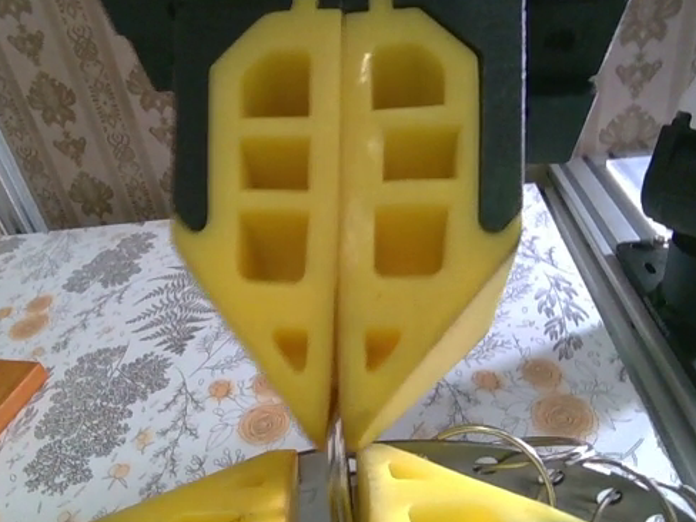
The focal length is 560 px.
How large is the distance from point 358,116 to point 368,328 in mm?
31

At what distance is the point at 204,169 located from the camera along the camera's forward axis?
0.08 m

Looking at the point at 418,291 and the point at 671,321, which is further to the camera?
the point at 671,321

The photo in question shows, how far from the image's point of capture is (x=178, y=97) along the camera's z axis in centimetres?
8.4

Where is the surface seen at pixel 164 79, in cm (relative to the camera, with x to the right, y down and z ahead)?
(-4.1, -4.1, 12.3)

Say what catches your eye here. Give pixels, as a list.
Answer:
- thin metal ring [343, 488]

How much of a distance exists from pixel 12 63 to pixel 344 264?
2.521 feet

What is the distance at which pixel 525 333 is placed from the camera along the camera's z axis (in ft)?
1.45

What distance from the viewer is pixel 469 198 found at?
0.08m

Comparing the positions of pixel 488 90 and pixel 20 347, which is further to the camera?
pixel 20 347

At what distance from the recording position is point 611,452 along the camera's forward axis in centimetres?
33.9

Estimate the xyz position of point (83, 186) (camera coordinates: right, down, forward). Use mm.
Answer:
(-372, -105, 761)

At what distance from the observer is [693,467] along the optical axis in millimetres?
329

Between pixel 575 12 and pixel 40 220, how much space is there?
2.757 ft

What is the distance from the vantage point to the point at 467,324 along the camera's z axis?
8.1 cm

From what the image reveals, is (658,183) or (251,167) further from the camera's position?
(658,183)

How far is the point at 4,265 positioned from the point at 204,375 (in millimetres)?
389

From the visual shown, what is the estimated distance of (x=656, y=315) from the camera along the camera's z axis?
0.43m
